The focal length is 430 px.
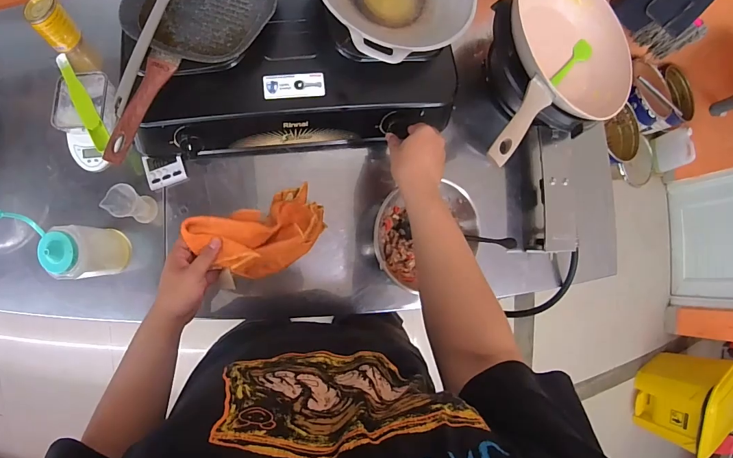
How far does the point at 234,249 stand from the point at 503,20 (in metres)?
0.625

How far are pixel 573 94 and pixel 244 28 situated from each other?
64.6cm

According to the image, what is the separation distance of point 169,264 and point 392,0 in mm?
566

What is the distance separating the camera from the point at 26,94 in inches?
25.09

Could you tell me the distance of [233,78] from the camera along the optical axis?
64.4cm

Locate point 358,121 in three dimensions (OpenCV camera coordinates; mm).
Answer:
(-11, -188, 732)

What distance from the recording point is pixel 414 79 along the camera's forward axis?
2.393 ft

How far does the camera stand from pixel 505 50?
0.729 metres

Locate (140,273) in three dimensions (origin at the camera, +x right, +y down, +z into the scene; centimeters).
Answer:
(-39.5, 8.9, 67.4)

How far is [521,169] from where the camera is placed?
87.3 centimetres

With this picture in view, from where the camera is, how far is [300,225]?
69.6 centimetres

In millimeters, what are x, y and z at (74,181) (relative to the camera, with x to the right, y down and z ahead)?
(-562, -82, 677)

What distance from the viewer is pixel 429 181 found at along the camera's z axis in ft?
1.904

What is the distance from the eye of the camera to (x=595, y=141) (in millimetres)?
848

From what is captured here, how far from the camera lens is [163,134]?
65.9cm
